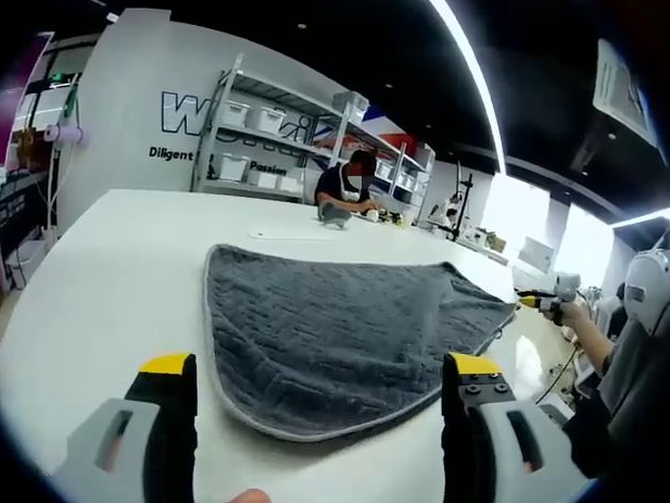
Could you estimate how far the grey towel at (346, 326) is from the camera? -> 10.5 inches
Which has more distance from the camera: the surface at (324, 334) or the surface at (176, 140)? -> the surface at (176, 140)
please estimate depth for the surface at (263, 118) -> 70.6 inches
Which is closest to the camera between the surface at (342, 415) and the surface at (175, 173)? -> the surface at (342, 415)
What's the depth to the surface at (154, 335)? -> 6.2 inches
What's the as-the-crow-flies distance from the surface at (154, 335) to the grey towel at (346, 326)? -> 8.5 inches
